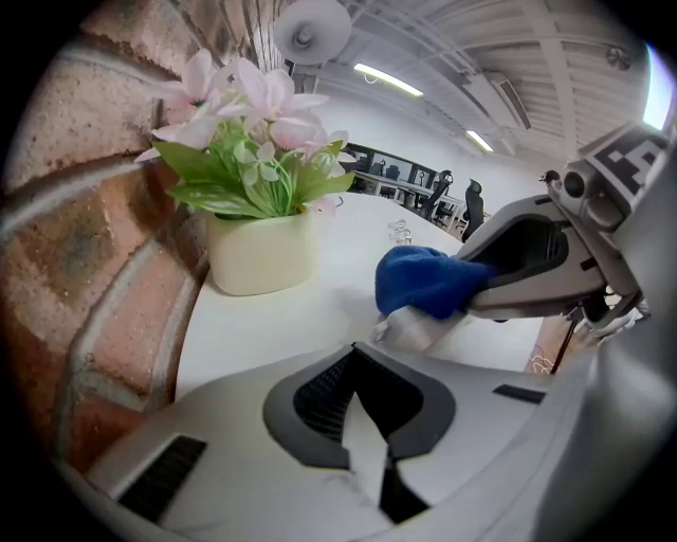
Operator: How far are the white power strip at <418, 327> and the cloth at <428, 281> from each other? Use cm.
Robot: About 3.3 centimeters.
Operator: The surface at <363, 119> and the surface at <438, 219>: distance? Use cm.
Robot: About 278.2 centimeters.
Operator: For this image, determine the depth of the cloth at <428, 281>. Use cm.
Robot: About 10.5 centimeters.
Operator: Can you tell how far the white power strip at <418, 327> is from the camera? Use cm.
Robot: About 9.3 centimeters.
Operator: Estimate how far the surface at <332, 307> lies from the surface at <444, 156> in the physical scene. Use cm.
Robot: About 523.7 centimeters.
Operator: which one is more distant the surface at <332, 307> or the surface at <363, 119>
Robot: The surface at <363, 119>.
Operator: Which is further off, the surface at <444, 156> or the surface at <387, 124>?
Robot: The surface at <444, 156>.
